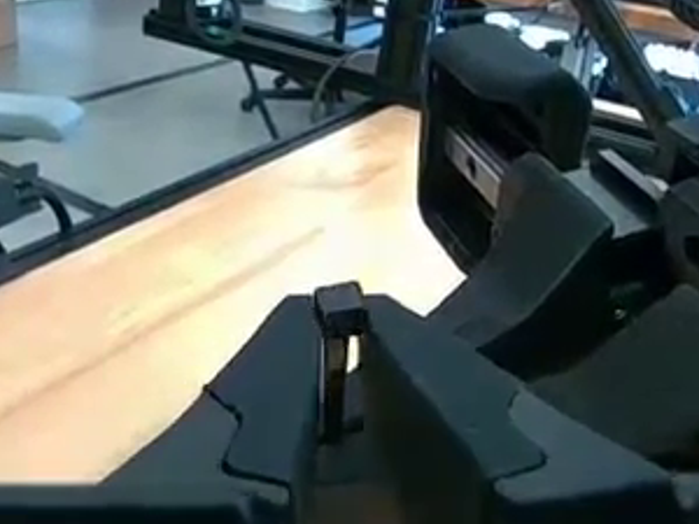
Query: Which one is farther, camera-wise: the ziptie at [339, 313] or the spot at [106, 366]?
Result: The spot at [106, 366].
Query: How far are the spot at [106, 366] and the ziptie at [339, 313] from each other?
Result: ~8.1 inches.
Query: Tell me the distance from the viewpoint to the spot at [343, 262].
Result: ~15.0 inches.
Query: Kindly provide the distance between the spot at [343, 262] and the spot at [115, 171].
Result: ~75.7 inches.
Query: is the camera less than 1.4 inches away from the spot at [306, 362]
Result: No.
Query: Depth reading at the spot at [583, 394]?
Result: ~5.1 inches.
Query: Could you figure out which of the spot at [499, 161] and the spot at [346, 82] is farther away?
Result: The spot at [346, 82].
